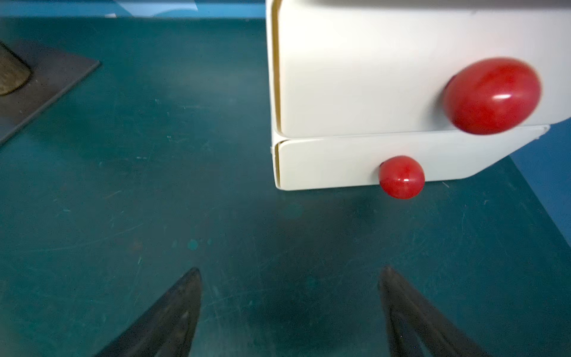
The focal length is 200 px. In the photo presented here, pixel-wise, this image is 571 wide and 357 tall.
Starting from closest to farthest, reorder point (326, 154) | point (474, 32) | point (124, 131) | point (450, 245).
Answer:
point (474, 32) → point (326, 154) → point (450, 245) → point (124, 131)

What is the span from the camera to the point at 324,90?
97 millimetres

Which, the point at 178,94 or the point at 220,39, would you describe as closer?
the point at 178,94

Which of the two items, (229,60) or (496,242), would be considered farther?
(229,60)

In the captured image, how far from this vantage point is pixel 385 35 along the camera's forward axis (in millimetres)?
80

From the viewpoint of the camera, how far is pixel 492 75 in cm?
8.6

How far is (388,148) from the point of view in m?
0.145

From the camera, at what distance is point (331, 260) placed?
0.545ft

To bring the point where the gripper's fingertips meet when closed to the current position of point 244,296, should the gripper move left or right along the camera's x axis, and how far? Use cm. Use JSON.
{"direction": "left", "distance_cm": 3.2}

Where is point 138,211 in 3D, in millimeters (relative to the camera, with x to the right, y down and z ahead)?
(-133, 35, 180)

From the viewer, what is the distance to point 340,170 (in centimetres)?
16.4

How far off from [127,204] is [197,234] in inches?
2.90

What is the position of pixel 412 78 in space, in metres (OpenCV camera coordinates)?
(0.061, -0.041, 0.096)

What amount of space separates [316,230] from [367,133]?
0.299ft

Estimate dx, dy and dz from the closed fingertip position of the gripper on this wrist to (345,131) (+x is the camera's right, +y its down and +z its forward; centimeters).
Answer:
(3.6, -7.3, 2.7)

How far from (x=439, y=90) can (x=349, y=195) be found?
11.2 centimetres

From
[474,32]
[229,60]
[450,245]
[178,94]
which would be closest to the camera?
[474,32]

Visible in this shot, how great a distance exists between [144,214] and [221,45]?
260 mm

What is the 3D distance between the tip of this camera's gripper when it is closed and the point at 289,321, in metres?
0.072

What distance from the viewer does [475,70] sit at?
3.52 inches

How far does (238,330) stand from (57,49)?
0.432m

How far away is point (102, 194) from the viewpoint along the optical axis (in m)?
0.187

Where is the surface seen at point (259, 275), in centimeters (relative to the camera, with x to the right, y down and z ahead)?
(-2.1, 7.8, 15.9)

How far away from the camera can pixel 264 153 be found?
216 mm

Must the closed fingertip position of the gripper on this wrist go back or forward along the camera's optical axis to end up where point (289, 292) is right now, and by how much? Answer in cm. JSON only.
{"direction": "forward", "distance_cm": 5.9}

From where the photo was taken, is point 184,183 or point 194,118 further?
point 194,118

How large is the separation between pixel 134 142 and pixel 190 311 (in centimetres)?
19.8
